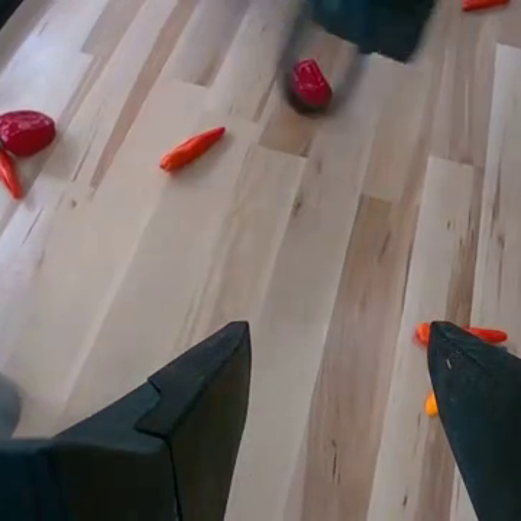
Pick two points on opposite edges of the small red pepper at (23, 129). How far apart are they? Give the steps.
Real size ≈ 3.1 cm
Edge pixels: (22, 110), (25, 155)
Apparent size = sqrt((25 - 22)^2 + (155 - 110)^2) = 45 px
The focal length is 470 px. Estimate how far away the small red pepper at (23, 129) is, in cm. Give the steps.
Depth = focal length * real size / apparent size = 470 * 3.1 / 45 = 32.4 cm
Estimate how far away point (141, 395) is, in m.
0.07
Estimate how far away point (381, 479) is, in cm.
26.0
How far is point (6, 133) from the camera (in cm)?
31.3
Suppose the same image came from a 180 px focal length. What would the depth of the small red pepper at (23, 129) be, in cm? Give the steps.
Depth = focal length * real size / apparent size = 180 * 3.1 / 45 = 12.4 cm
